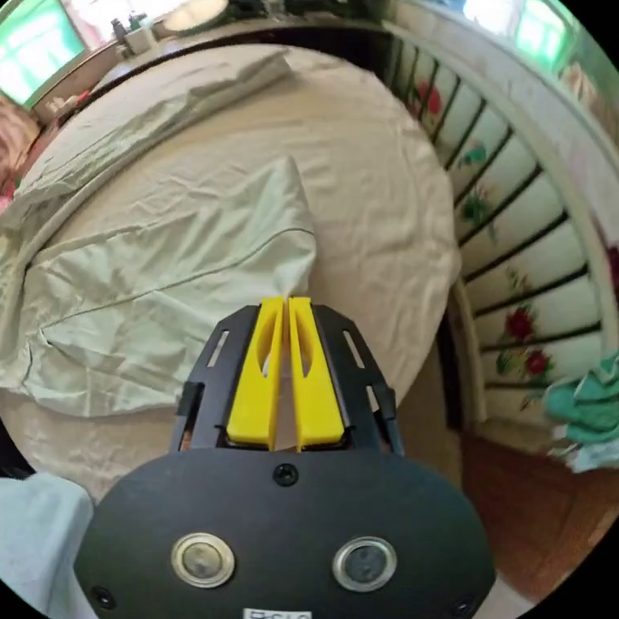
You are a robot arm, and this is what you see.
I'd like the distance from the camera to point <390, 252>.
A) 28 mm B) 257 mm C) 59 mm D) 123 mm
=> B)
I'd like the distance from the camera to point <239, 425>.
A) 14 mm B) 60 mm C) 29 mm
=> B)
I'd like the distance from the camera to point <243, 154>.
A) 281 mm B) 438 mm
=> A)
I'd like the distance from the camera to point <427, 379>.
A) 876 mm B) 442 mm
=> A)
I'd like the distance from the camera to point <125, 439>.
A) 199 mm B) 135 mm
=> A)
I'd like the distance from the camera to point <337, 399>.
A) 150 mm B) 71 mm
=> B)
Please report the distance between the lens and point <470, 284>.
A) 638 mm B) 970 mm C) 420 mm
=> A)
